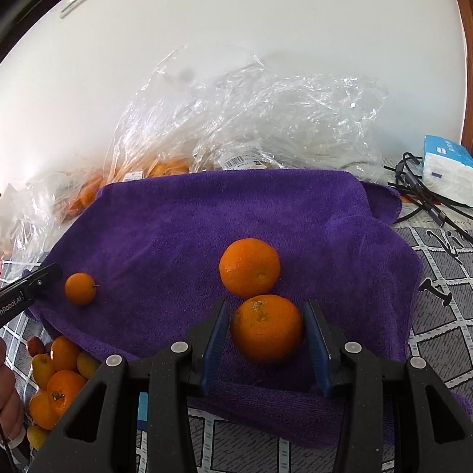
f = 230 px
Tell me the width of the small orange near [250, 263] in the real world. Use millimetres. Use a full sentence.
A grasp on the small orange near [250, 263] requires a jaw opening of about 38 mm.
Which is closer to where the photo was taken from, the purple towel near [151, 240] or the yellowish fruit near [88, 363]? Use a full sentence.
Measured from the camera, the closer of the purple towel near [151, 240] and the yellowish fruit near [88, 363] is the yellowish fruit.
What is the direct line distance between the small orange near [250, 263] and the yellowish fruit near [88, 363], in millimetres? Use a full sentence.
The actual distance between the small orange near [250, 263] and the yellowish fruit near [88, 363] is close to 136 mm.
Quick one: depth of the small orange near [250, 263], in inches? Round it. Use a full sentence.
The small orange near [250, 263] has a depth from the camera of 5 in.
